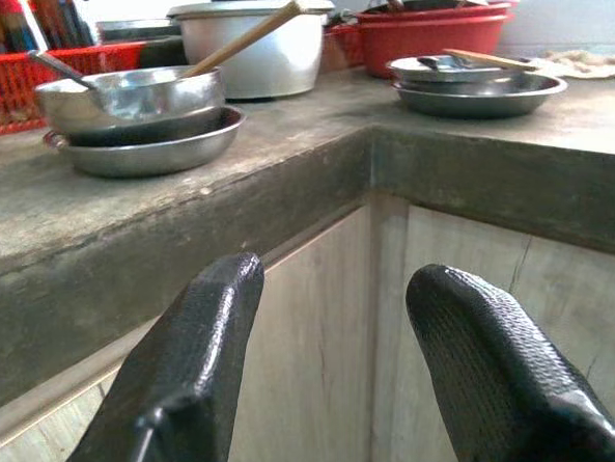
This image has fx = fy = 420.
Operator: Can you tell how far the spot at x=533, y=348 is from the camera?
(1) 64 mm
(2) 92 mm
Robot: (1) 64 mm
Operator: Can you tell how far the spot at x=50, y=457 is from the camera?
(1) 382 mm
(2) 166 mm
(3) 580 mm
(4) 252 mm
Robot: (4) 252 mm
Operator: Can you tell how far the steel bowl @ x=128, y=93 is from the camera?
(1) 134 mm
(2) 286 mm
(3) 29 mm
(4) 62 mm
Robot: (2) 286 mm
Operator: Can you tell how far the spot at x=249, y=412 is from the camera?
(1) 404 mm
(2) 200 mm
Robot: (1) 404 mm
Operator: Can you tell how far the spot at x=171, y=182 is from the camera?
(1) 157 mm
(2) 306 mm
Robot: (2) 306 mm
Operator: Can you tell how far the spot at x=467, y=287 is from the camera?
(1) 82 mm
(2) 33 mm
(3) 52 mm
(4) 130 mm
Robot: (1) 82 mm
